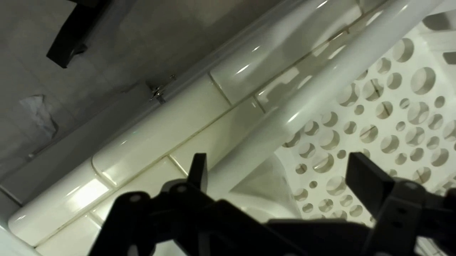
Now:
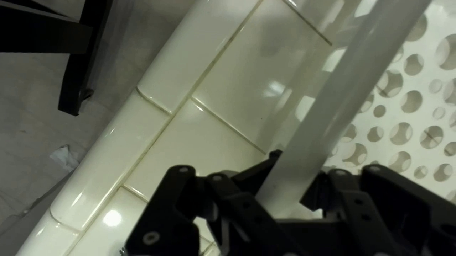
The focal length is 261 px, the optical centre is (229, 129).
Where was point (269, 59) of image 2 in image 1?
hidden
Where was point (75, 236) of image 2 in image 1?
[108, 190]
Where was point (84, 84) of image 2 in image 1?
[82, 39]
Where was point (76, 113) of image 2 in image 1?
[64, 66]
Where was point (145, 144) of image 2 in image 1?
[201, 125]
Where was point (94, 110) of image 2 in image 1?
[82, 68]
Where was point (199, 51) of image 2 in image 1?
[273, 60]
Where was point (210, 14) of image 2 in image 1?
[291, 33]
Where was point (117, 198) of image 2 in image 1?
[159, 165]
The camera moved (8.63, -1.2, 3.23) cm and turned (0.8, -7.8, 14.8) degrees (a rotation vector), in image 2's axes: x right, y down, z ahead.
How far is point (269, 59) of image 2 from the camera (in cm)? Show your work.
Match in image 1: hidden, so can't triangulate
Estimated depth ~ 23.1 cm
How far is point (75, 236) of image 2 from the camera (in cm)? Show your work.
Match in image 1: (108, 190)
Lens distortion: small
With the camera's turn undone = (108, 190) rotated by (-0.8, 7.8, -14.8) degrees = (167, 214)
Shift in x = 167 - 75 = 92 px
Pixels from centre = 167 - 229 = -62 px
Depth = (focal length * move right - pixels from centre * move ahead) / shift = (261 * 8.63 - (-62) * 3.23) / 92 = (2252.43 - (-200.26)) / 92 = 2452.69 / 92 = 26.7 cm
